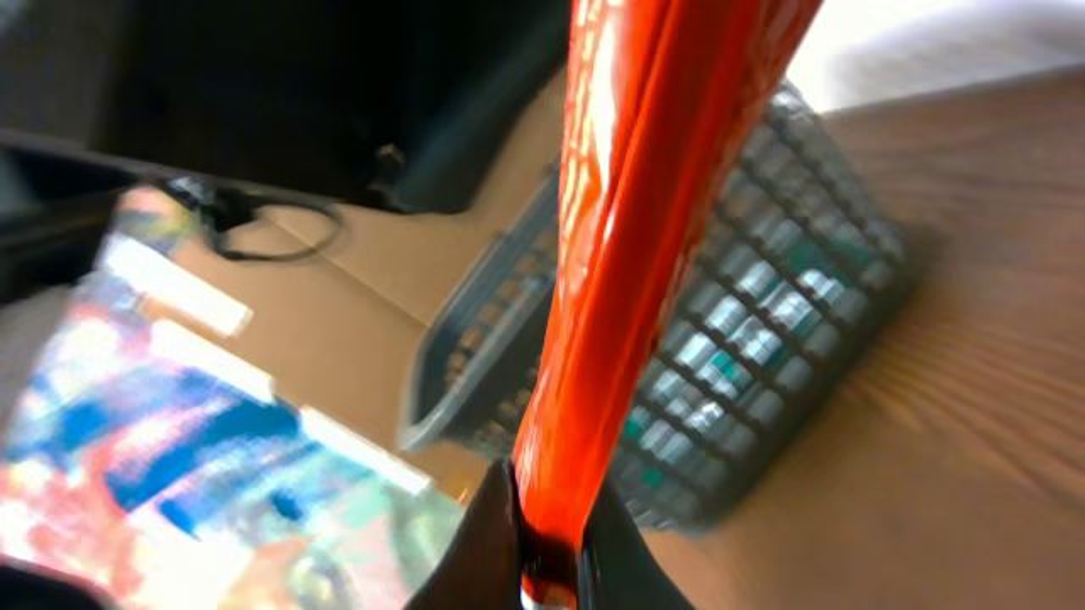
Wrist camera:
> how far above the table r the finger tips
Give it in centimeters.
32.5 cm.
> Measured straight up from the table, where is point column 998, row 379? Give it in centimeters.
0.0 cm.
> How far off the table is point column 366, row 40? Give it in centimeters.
40.3 cm.
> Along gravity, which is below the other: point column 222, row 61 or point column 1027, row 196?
Point column 1027, row 196.
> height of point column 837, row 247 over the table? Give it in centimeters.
9.9 cm.
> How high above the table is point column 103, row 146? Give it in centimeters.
41.8 cm.
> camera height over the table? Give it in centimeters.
37.0 cm.
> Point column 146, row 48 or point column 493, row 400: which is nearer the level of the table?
Point column 493, row 400.
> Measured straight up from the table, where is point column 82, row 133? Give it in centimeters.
42.1 cm.
